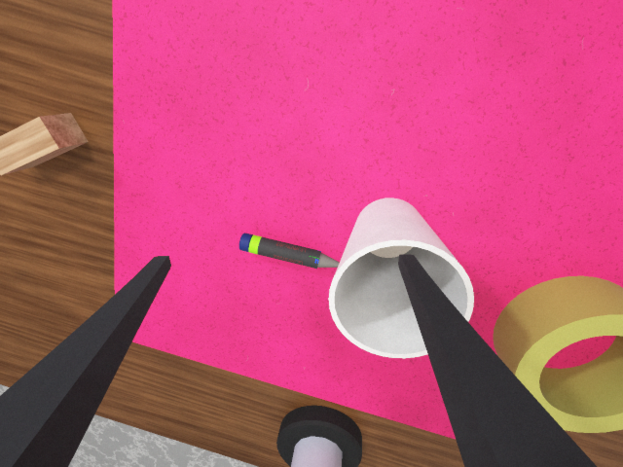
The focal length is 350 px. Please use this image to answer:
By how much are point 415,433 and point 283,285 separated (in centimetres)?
21.3

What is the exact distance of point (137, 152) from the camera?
0.277 meters

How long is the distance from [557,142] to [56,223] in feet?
1.333

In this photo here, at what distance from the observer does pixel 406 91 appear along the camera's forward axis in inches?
9.10

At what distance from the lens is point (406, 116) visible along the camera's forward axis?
0.237m

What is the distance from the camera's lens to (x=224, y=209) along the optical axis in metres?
0.286

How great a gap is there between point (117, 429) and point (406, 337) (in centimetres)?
205.6

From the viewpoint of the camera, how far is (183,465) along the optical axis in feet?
5.832

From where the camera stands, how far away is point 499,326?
284 mm

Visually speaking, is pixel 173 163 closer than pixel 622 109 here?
No

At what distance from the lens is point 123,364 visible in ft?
1.248

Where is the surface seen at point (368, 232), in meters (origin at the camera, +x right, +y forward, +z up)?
(0.032, 0.195, 0.001)

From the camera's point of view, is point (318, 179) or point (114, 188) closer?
point (318, 179)

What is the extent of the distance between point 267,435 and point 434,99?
0.380 m

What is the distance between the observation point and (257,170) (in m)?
0.268

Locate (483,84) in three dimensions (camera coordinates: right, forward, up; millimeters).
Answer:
(110, 223, 96)

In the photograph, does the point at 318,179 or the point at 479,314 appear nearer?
the point at 318,179
